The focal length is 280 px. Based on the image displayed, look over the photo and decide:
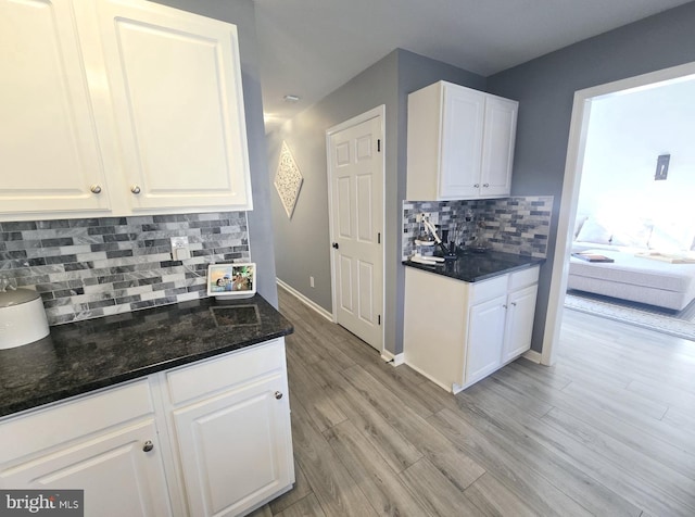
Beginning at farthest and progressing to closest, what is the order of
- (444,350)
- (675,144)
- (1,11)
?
(675,144) > (444,350) > (1,11)

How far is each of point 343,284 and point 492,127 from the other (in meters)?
1.94

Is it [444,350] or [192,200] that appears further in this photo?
[444,350]

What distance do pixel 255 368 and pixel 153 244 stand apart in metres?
0.82

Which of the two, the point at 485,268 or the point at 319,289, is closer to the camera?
the point at 485,268

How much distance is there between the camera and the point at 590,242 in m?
5.02

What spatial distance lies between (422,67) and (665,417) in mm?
2908

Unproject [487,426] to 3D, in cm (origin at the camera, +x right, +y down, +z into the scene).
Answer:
(88, 106, 179)

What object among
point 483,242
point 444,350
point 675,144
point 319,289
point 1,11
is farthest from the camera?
point 675,144

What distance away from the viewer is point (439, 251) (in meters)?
2.49

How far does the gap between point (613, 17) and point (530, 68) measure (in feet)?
1.90

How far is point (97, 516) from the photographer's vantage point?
3.09ft

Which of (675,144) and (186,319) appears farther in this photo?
(675,144)

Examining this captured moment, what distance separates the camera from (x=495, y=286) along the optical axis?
6.64 ft

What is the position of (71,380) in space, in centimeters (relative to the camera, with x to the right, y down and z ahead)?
(-82, 36, 84)

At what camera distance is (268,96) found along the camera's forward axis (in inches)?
113

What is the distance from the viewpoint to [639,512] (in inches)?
50.8

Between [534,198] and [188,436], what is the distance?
274cm

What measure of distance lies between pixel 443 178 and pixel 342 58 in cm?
121

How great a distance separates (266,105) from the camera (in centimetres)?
316

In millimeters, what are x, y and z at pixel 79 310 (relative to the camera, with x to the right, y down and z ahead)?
(-1205, 232, 1274)

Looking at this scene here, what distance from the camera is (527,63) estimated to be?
226cm

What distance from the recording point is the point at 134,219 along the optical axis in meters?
1.35
